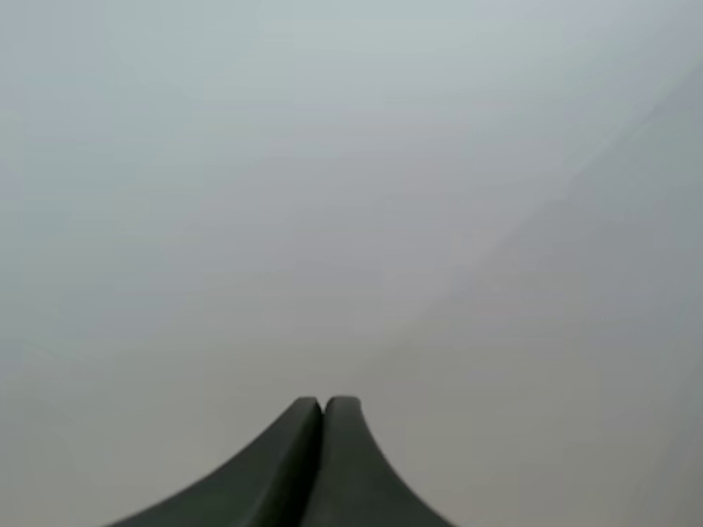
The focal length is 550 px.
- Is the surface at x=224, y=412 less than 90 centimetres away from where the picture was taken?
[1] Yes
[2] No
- [1] Yes
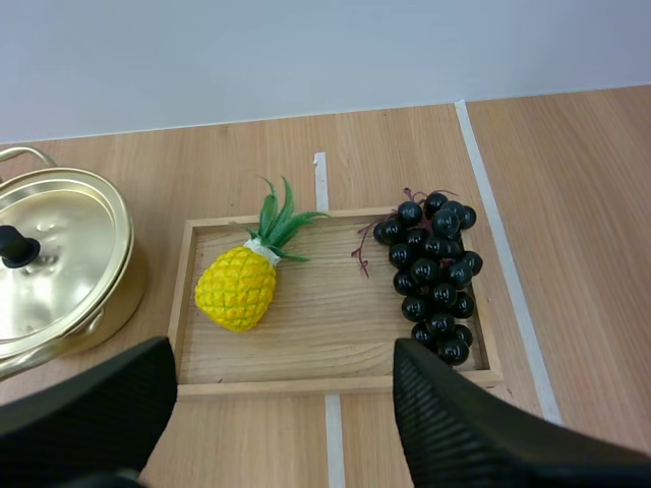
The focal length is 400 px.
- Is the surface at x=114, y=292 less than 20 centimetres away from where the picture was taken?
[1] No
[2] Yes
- [1] No
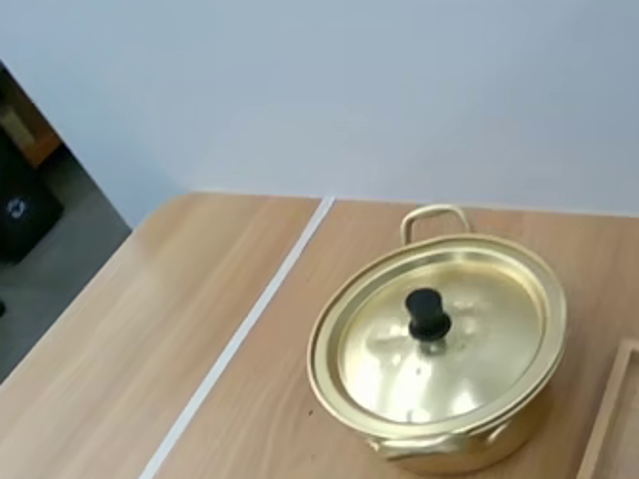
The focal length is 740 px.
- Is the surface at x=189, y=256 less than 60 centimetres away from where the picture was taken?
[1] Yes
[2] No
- [2] No
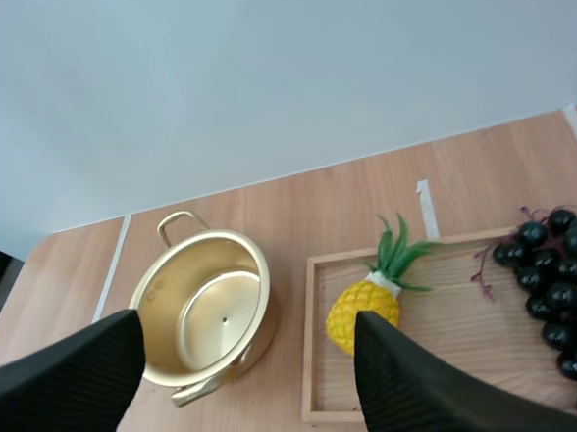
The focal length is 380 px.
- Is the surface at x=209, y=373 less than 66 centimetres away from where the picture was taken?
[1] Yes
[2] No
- [1] Yes
